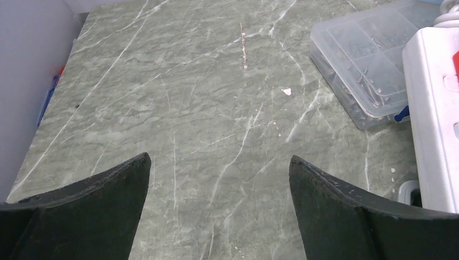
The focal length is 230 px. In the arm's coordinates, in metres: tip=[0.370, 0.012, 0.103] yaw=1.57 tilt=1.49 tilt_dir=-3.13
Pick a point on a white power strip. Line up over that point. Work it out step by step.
White power strip: pixel (432, 46)
Going straight down, the gripper lands at: (234, 202)
Gap right in the image ≈ 0.173 m
Gap up in the image ≈ 0.097 m
Image right, in the arm's axes = (cos(yaw), sin(yaw)) = (cos(1.57), sin(1.57)) = (0.001, 1.000)
Image up, in the arm's axes = (-sin(yaw), cos(yaw)) = (-1.000, 0.001)
Move = gap right × image right + gap up × image up = 0.173 × (0.001, 1.000) + 0.097 × (-1.000, 0.001) = (-0.097, 0.173) m
Goal = tip + move = (0.370, 0.012) + (-0.097, 0.173) = (0.273, 0.185) m
Distance to move = √((-0.097)² + 0.173²) = 0.198 m
Already lined up (within 0.02 m)? 0.198 ≥ 0.02, so no
